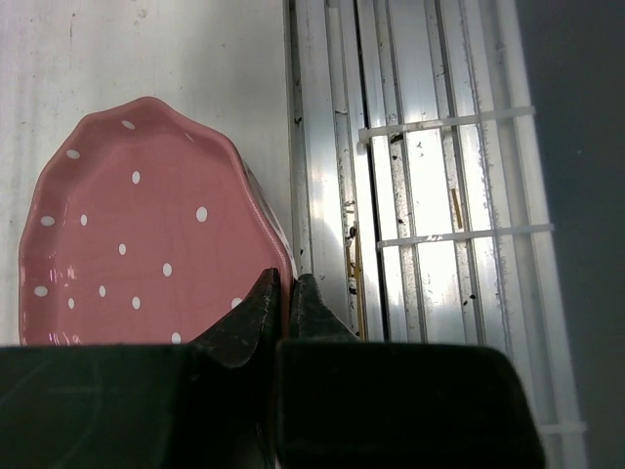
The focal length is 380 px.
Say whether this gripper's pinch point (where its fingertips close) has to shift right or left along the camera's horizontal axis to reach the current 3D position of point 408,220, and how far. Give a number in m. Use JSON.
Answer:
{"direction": "right", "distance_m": 0.064}

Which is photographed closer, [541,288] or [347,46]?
[541,288]

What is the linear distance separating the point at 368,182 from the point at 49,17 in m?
0.26

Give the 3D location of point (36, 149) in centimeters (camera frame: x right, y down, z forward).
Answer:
(-18.7, -6.2, 26.4)

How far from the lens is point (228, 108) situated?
24.2cm

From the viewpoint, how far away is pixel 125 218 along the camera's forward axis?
0.20 meters

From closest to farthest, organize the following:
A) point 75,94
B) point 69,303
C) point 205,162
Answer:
1. point 205,162
2. point 69,303
3. point 75,94

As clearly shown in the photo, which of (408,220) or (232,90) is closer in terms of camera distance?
(408,220)

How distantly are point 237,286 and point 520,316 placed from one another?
0.481ft

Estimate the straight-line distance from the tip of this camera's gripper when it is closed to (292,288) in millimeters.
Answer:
14

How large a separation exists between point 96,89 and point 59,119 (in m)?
0.03

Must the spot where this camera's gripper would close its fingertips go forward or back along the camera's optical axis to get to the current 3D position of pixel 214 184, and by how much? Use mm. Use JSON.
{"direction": "forward", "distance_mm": 21}

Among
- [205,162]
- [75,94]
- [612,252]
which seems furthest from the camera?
[75,94]

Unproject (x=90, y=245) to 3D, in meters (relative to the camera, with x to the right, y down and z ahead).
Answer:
(-0.121, 0.004, 0.215)

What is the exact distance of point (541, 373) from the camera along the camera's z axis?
7.59 inches

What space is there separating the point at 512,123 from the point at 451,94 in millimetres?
37

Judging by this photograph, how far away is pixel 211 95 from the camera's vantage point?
0.804 ft

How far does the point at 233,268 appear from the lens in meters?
0.17

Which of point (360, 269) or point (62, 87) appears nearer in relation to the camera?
point (360, 269)

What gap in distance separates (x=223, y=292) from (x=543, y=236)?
167 mm

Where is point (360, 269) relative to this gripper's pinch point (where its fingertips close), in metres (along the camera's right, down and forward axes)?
(0.037, 0.001, 0.072)

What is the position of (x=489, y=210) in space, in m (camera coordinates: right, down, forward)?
(0.101, -0.015, 0.208)

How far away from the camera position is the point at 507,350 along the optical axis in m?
0.20

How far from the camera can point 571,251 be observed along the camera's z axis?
0.20 metres

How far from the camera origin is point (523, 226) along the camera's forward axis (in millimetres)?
204

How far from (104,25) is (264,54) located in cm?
12.3

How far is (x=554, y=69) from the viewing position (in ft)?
0.69
